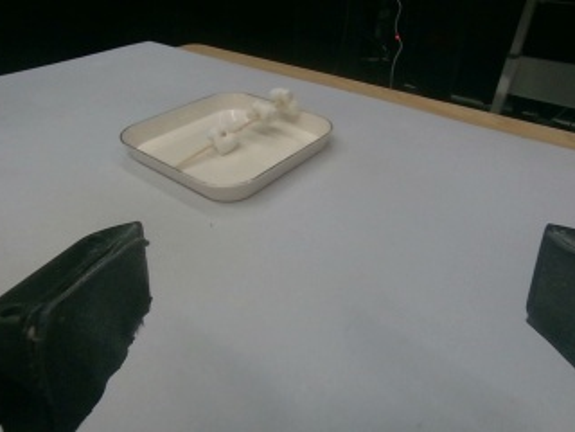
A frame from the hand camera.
Looking at this photo, would you say pixel (216, 200) is nearer to the camera than pixel (24, 386)? Yes or no?
No.

Give me the depth of the tray located at (187, 177). Round it. Answer in a sentence.
The scene depth at the tray located at (187, 177) is 29 centimetres.

Is pixel (184, 269) nearer than 30 centimetres to the camera or not? Yes or no?
Yes.

For this image, is pixel (480, 58) less than 310 centimetres away from the camera? Yes or no?
Yes.

